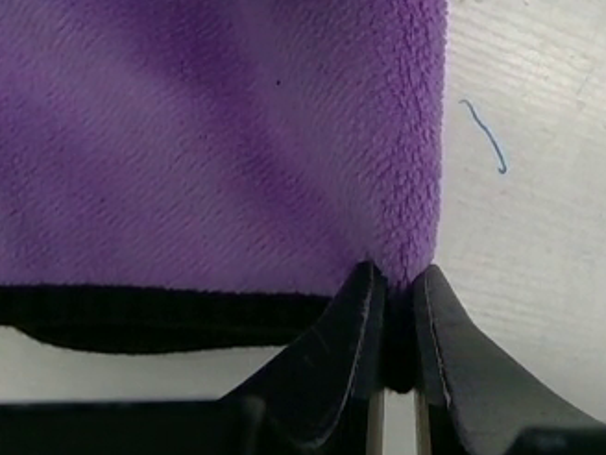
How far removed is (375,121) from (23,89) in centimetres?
8.3

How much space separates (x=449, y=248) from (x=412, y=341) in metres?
0.077

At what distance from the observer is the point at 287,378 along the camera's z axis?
90mm

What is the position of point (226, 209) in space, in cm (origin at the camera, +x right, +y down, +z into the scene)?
(-1.7, -0.4, 16.6)

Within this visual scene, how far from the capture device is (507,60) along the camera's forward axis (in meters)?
0.195

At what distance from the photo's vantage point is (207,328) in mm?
173

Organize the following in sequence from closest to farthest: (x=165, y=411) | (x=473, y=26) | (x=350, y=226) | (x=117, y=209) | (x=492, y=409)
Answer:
(x=165, y=411), (x=492, y=409), (x=350, y=226), (x=117, y=209), (x=473, y=26)

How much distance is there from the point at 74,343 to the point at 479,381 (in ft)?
0.416

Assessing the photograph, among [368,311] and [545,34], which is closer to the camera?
[368,311]

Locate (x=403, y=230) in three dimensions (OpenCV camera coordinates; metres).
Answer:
(0.020, 0.001, 0.139)

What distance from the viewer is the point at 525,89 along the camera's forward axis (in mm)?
196

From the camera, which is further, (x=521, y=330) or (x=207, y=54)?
(x=521, y=330)

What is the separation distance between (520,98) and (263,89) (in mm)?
79

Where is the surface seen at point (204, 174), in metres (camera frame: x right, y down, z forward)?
(-0.022, -0.012, 0.166)

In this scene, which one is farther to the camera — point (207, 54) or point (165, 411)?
point (207, 54)

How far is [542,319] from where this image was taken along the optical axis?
0.204 m

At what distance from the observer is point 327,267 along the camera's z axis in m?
0.159

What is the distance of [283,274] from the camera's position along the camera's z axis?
164mm

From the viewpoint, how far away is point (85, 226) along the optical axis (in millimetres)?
174

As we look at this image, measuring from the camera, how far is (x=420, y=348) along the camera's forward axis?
0.099 metres

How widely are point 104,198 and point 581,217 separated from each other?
127 millimetres

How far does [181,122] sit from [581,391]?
136 mm

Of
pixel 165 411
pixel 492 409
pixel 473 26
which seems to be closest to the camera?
pixel 165 411
